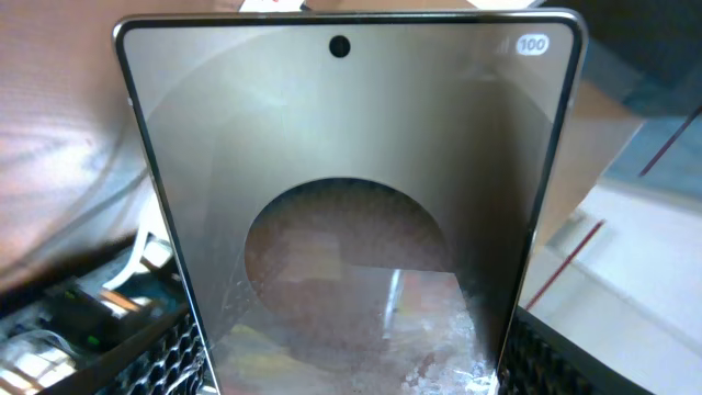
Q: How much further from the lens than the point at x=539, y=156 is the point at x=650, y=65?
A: about 73cm
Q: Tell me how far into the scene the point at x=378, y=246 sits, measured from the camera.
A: about 8cm
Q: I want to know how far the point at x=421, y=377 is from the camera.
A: about 10cm
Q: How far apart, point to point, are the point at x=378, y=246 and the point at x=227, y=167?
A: about 4cm
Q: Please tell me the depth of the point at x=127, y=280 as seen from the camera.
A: about 57cm
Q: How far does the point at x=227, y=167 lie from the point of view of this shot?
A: about 7cm
